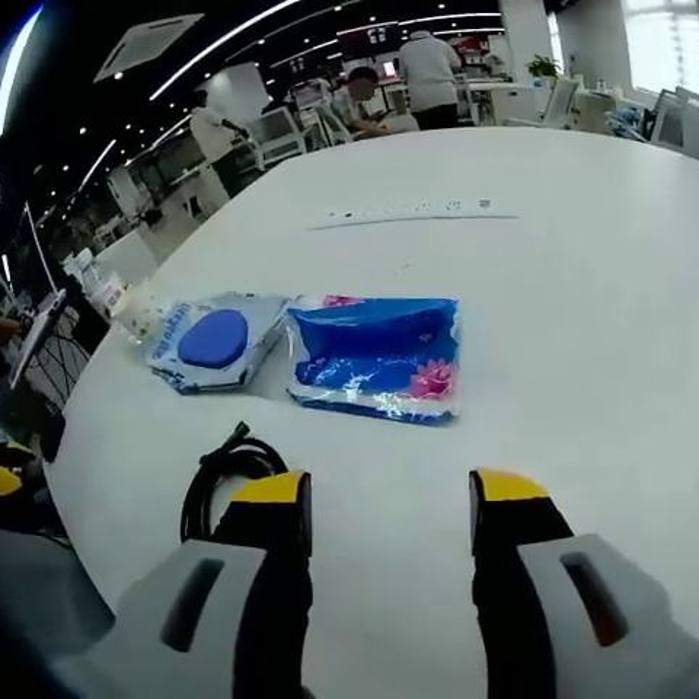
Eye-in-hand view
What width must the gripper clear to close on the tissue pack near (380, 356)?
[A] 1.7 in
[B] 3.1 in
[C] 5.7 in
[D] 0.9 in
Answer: [B] 3.1 in
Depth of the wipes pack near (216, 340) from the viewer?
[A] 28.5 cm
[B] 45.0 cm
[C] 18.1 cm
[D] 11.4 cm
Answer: [A] 28.5 cm
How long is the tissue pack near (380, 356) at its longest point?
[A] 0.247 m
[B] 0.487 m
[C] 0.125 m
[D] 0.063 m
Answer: [C] 0.125 m
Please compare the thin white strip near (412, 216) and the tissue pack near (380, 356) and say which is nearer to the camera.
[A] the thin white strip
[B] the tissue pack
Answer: [B] the tissue pack
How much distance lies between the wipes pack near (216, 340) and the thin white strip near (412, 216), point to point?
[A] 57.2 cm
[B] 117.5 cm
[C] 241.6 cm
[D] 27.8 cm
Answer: [D] 27.8 cm
